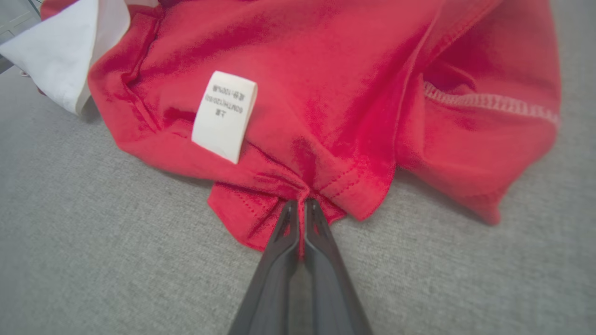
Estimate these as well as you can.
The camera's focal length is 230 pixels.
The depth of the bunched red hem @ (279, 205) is 9.5 cm.
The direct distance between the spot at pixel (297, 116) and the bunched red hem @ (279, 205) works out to 3.7 cm.
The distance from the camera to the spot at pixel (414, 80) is 8.9 cm.
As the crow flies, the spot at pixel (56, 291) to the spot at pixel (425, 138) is 18.6 cm.
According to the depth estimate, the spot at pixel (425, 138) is 9.9 cm from the camera.
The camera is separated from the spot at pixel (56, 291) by 10.4 cm.
